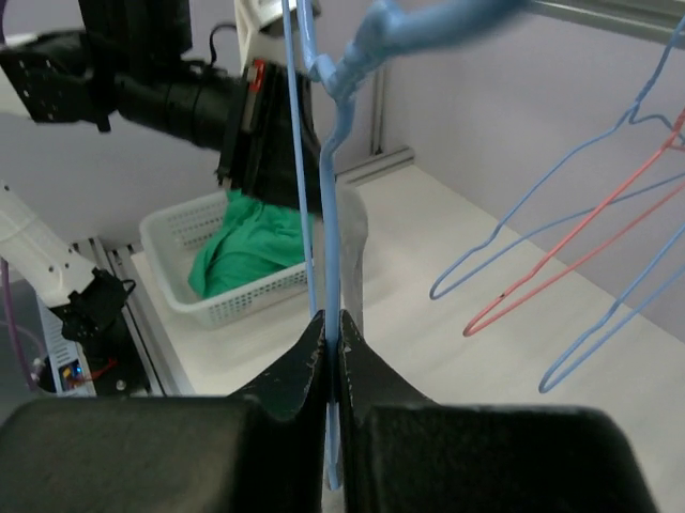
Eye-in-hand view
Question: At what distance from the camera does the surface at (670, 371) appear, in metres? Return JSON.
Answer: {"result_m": 0.652}

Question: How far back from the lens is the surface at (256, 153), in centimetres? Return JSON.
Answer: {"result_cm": 31.2}

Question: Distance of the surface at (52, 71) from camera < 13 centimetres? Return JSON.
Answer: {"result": false}

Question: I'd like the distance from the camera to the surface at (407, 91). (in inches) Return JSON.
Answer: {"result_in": 39.4}

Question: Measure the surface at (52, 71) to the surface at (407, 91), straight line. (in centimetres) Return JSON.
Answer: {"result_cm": 82.5}

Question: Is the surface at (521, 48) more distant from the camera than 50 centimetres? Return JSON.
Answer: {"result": true}

